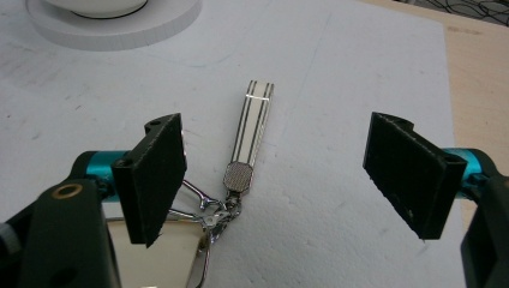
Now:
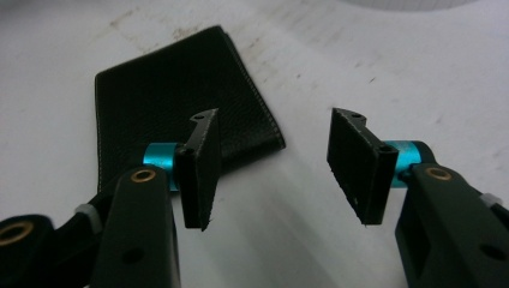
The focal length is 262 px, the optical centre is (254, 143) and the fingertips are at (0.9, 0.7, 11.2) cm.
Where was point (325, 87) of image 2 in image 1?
[34, 120]
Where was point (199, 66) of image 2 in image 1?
out of view
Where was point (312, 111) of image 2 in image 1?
[16, 143]
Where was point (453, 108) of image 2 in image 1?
[136, 116]
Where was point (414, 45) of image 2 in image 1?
[117, 74]
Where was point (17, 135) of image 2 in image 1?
out of view
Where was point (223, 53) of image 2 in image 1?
out of view
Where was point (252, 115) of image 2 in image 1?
out of view
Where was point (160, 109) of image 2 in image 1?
out of view
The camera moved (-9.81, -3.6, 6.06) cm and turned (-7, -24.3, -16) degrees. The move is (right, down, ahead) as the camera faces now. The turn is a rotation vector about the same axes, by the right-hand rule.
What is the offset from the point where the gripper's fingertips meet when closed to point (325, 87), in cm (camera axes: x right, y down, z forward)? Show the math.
Match in image 1: (34, 120)
Lens distortion: small
With the camera's turn undone = (34, 120) rotated by (7, 24.3, 16) degrees = (191, 59)
Shift in x = 191 - 325 = -134 px
Pixels from centre = 191 - 254 = -63 px
Depth = (focal length · move right - pixels from centre · move ahead) / shift = (262 · (-9.81) - (-63) · 6.06) / (-134) = (-2570.22 - (-381.78)) / (-134) = -2188.44 / (-134) = 16.3 cm
Right of the camera = (x - centre x) · depth / focal length = (325 - 254) · 16.3 / 262 = 4.4 cm
Down from the camera = (y - centre y) · depth / focal length = (87 - 143) · 16.3 / 262 = -3.5 cm
Offset = (right, down, depth) - fingertips = (4.4, -3.5, 16.3) - (0.9, 0.7, 11.2) = (3.5, -4.2, 5.1) cm
Between the fingers? no
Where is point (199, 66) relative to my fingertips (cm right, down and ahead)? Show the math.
Match in image 1: out of view, so can't triangulate
Depth by eye ≈ 17.7 cm
Right of the camera = (x - centre x) · depth / focal length = (199 - 254) · 17.7 / 262 = -3.7 cm
Down from the camera = (y - centre y) · depth / focal length = (66 - 143) · 17.7 / 262 = -5.2 cm
Offset = (right, down, depth) - fingertips = (-3.7, -5.2, 17.7) - (0.9, 0.7, 11.2) = (-4.6, -5.9, 6.5) cm
Between the fingers? no
